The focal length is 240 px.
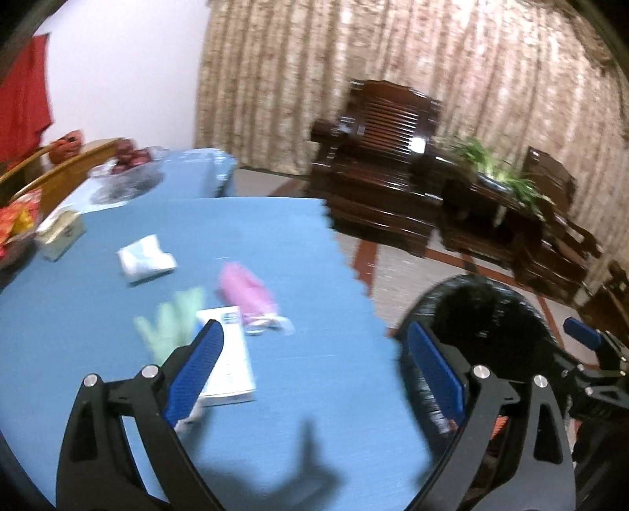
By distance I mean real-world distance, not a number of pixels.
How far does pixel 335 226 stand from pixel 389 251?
36.5 cm

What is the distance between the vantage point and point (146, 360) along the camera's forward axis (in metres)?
0.204

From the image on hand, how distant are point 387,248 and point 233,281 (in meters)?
1.229

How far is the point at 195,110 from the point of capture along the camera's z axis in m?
1.944

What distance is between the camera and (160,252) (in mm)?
337

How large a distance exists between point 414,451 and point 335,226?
4.500 feet

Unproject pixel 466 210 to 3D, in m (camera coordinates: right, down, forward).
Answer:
(0.972, -0.306, 1.326)

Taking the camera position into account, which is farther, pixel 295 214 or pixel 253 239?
pixel 295 214

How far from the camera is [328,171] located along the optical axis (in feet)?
4.147

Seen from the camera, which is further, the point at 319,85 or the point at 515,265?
the point at 319,85

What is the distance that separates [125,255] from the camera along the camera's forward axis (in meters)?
0.260

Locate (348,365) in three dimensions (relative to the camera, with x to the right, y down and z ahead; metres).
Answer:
(0.035, 0.118, 0.247)

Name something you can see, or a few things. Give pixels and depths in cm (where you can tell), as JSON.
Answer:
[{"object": "blue table", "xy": [314, 392], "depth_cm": 21.7}, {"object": "green wrapper", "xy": [172, 326], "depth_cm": 22.9}, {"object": "pink wrapper", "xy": [247, 292], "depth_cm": 26.8}, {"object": "white tissue packet", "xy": [146, 257], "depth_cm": 28.8}, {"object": "small box", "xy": [60, 233]}]

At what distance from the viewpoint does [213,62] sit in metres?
1.639

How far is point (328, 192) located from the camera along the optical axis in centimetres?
132.9

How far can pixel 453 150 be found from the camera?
1.493 m

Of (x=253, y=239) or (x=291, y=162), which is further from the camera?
(x=291, y=162)

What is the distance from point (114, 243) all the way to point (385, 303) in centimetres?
99.8
